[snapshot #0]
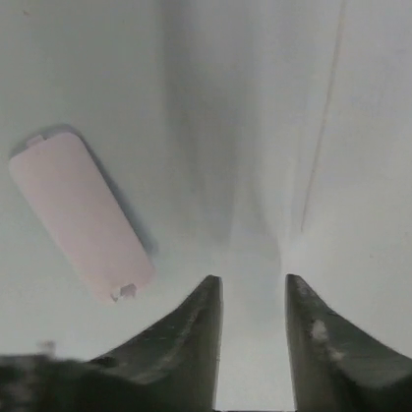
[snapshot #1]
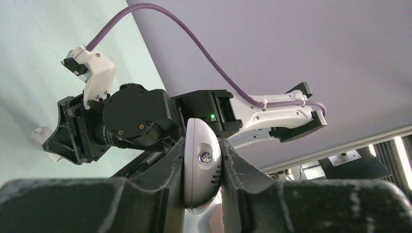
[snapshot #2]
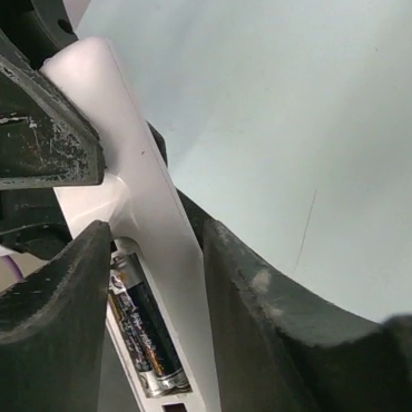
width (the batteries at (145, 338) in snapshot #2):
15 mm
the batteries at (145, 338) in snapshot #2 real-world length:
47 mm
